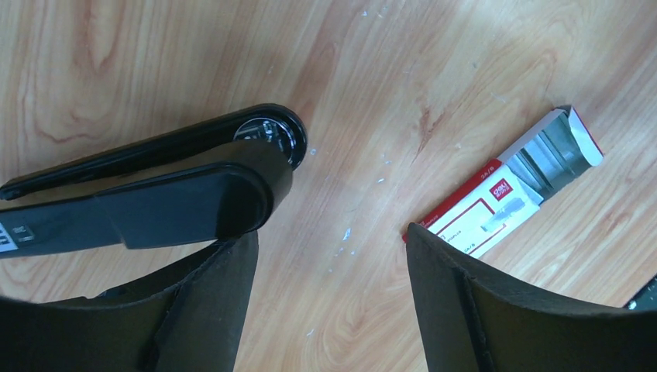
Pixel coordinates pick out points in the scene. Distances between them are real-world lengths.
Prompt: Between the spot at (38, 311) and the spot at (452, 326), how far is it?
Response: approximately 89 mm

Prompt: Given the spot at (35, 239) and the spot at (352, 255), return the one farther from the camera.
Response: the spot at (352, 255)

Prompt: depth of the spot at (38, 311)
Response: approximately 41 mm

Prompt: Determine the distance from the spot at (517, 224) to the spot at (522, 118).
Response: approximately 59 mm

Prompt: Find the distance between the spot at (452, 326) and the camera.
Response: approximately 92 mm

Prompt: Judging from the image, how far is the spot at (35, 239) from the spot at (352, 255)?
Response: approximately 150 mm

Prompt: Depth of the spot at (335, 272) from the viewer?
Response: approximately 207 mm

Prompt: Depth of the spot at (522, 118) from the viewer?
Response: approximately 176 mm

